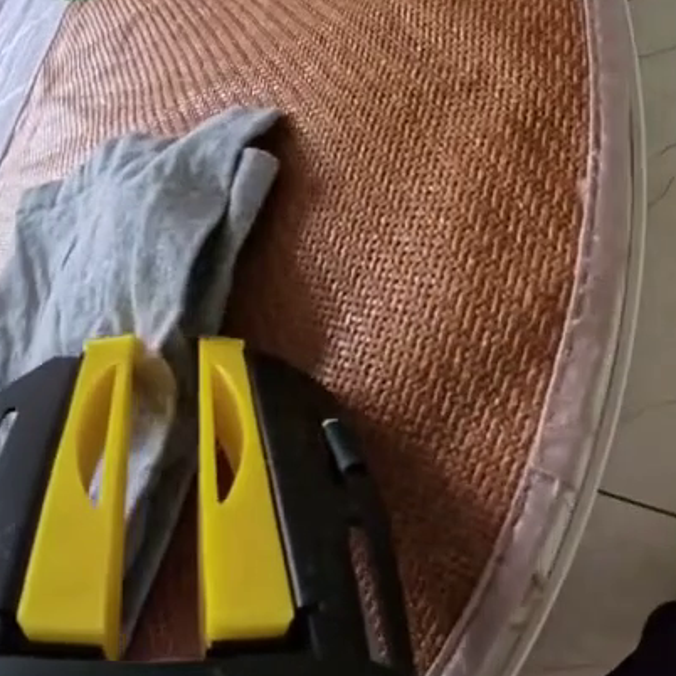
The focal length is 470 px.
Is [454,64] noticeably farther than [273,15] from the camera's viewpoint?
No

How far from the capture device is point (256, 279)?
20.6 cm

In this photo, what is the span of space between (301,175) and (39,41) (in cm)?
82.2

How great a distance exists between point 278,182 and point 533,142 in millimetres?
113

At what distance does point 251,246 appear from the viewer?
0.213 m

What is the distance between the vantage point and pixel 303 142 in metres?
0.214

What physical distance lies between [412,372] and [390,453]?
1.08 inches

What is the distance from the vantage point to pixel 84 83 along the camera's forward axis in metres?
0.447

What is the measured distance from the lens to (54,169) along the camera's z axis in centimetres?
40.3

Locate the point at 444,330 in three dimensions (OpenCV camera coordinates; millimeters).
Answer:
(35, -3, 158)

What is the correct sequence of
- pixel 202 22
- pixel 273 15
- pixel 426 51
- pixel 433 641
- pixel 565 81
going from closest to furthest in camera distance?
1. pixel 433 641
2. pixel 565 81
3. pixel 426 51
4. pixel 273 15
5. pixel 202 22

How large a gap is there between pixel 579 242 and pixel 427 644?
13.1 centimetres

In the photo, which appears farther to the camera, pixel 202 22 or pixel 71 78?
pixel 71 78

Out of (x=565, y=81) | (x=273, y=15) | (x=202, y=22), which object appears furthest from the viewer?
(x=202, y=22)

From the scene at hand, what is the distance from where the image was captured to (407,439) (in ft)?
0.513

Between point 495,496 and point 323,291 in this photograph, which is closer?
point 495,496

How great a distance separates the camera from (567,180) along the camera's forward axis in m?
0.154

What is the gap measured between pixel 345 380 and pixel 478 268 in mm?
60

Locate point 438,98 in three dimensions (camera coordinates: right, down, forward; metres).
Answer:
(0.046, -0.097, 0.185)

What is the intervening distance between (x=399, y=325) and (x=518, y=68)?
114 mm

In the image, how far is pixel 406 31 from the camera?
203 mm

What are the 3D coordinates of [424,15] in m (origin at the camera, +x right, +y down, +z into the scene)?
(0.050, -0.148, 0.198)

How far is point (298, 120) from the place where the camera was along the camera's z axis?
0.725ft
